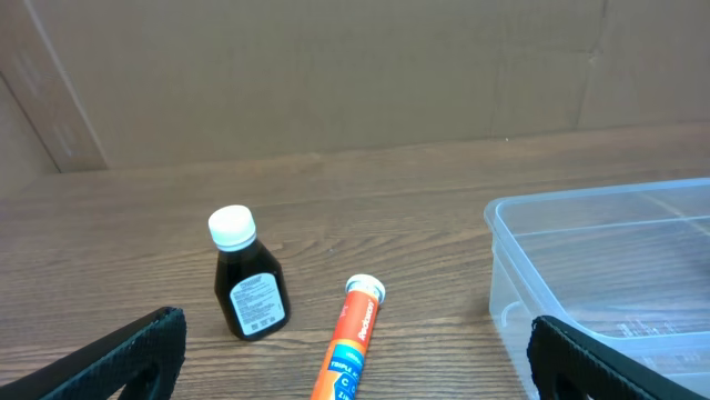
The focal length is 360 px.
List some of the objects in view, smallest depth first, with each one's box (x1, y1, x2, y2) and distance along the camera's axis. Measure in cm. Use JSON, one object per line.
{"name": "orange tube", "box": [311, 274, 385, 400], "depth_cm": 23.1}
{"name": "dark bottle", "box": [209, 206, 291, 341], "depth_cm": 27.0}
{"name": "clear plastic bin", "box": [485, 179, 710, 399], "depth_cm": 30.8}

